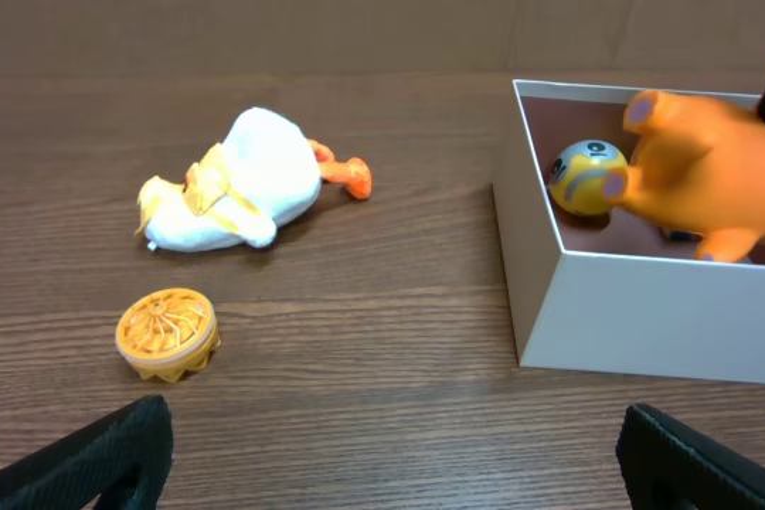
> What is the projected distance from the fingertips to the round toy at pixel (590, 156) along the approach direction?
26.5cm
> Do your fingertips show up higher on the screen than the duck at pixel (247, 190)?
no
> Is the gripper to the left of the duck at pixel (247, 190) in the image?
no
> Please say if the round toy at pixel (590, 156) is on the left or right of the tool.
right
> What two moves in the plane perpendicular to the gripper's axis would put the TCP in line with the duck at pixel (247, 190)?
left by 10.0cm / down by 2.3cm
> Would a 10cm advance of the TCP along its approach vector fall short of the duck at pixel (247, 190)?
yes
